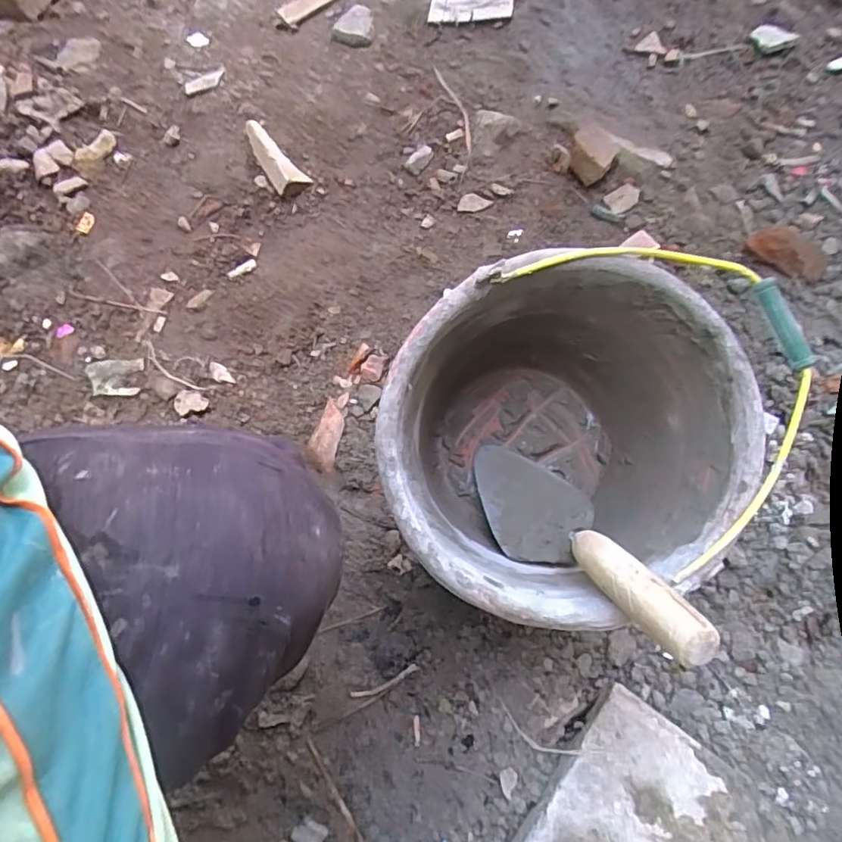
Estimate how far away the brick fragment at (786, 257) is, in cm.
67.8
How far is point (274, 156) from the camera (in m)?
0.77
